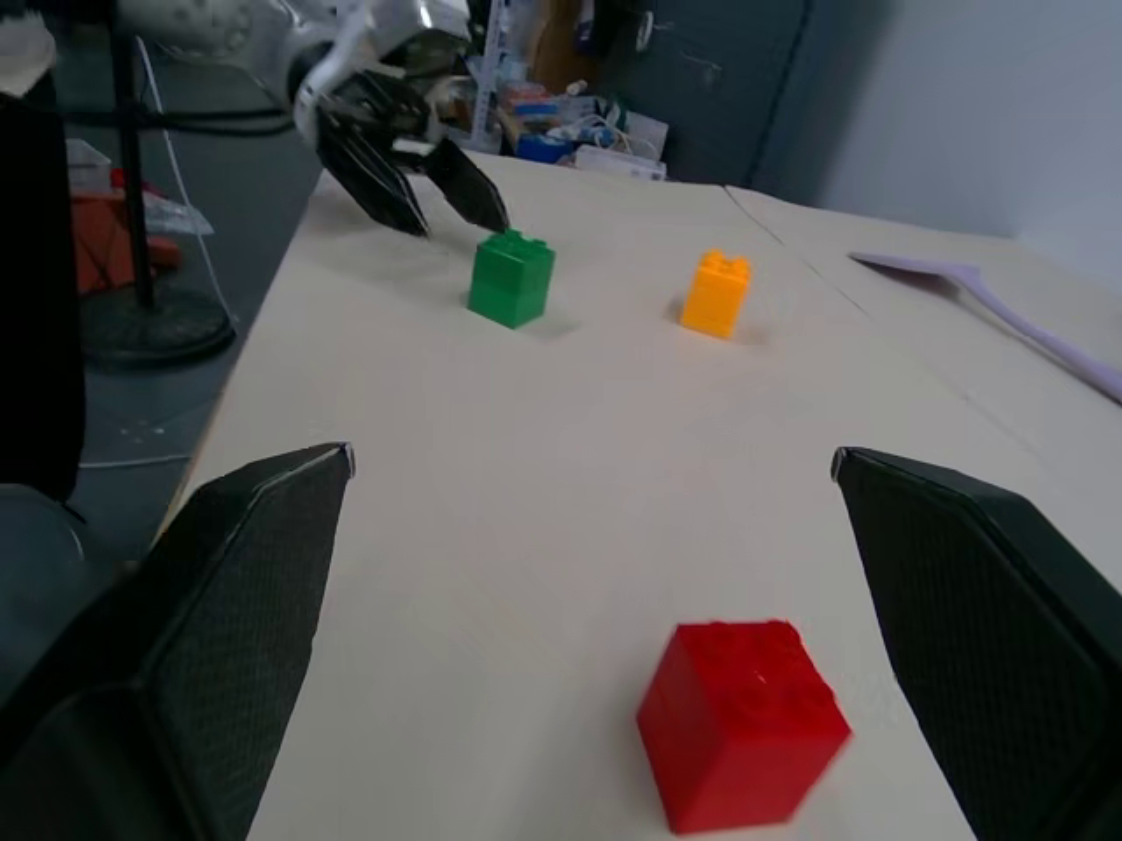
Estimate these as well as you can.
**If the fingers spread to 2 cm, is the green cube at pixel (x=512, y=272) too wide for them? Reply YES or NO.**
YES

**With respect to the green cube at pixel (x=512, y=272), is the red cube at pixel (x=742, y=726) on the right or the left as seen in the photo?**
Right

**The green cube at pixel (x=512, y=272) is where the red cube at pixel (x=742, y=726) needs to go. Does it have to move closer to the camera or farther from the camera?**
Farther

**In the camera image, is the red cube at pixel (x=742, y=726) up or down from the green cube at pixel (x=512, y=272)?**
Down

